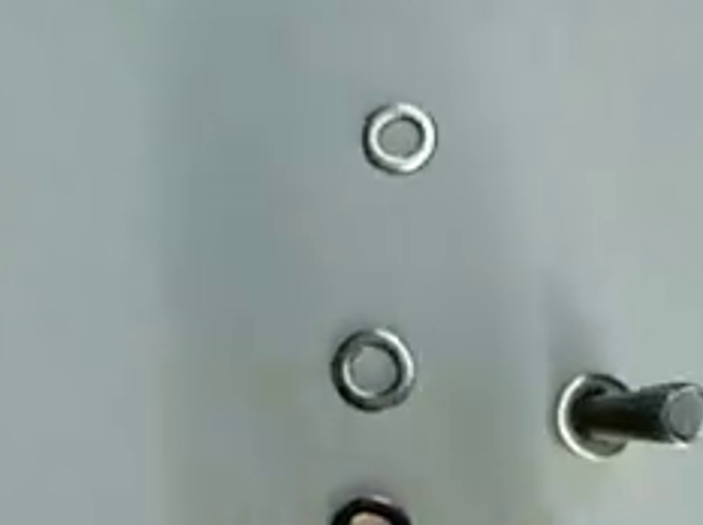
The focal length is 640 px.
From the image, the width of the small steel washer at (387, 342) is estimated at two centimetres.
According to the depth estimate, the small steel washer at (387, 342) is fifteen centimetres from the camera.
